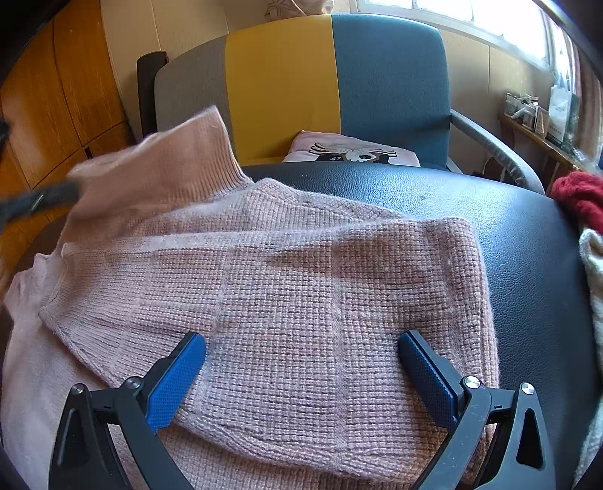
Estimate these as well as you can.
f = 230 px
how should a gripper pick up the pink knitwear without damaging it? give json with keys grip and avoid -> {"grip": "pinch a fold of the fabric gently and lift slowly", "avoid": "snagging or stretching the knit"}
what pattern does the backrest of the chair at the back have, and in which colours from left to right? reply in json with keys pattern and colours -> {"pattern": "wide vertical blocks", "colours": ["grey", "yellow", "blue"]}
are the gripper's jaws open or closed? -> open, spread apart
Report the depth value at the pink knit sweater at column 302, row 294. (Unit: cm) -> 13
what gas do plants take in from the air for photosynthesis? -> carbon dioxide
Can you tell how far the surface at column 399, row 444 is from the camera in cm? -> 7
